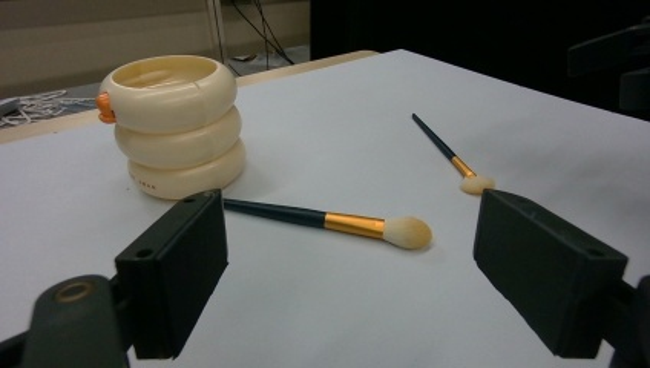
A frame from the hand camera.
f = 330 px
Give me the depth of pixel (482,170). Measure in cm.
approx. 33.8 centimeters
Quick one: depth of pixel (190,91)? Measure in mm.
approx. 239 millimeters
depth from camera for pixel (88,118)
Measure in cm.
approx. 45.0 centimeters
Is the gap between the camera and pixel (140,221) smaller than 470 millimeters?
yep
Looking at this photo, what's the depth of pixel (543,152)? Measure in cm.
approx. 37.1 centimeters
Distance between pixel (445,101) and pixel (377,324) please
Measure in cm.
approx. 36.8 centimeters
